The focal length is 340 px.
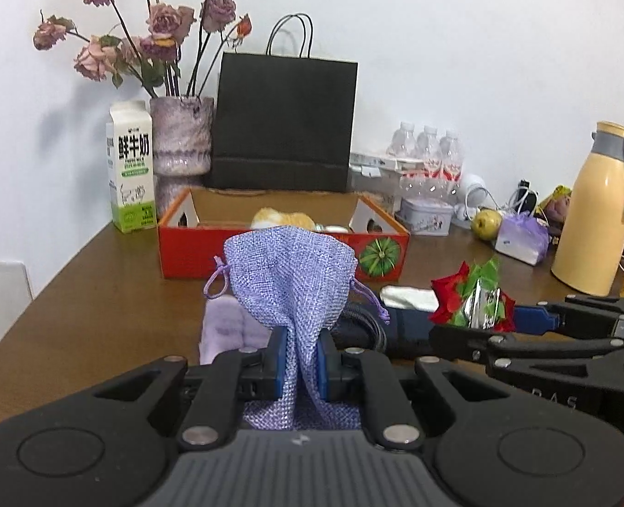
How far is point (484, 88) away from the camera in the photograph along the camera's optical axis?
725 mm

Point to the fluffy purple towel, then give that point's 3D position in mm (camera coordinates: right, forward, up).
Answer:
(230, 328), at (-63, 257, -59)

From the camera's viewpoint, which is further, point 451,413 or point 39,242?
point 39,242

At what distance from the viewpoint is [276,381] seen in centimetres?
8.9

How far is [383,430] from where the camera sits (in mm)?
61

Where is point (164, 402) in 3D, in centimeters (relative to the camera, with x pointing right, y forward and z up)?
(-3.4, 7.0, -3.5)

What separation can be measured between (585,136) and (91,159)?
1437mm

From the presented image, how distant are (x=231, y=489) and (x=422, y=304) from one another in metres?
0.361

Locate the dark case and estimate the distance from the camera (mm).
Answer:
(405,328), 315 mm

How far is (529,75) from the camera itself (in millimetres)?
724

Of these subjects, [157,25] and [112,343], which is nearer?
[112,343]

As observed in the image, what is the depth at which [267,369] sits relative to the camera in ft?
0.306

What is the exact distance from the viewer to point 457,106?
2.419 feet

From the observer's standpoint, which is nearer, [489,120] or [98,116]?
[98,116]

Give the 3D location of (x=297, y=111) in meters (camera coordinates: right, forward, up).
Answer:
(-0.025, 0.585, 0.256)

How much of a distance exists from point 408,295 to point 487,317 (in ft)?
0.722

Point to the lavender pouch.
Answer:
[289,276]

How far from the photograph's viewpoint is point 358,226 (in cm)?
63.1

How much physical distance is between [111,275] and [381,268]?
1.210 feet

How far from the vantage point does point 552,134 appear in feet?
2.639
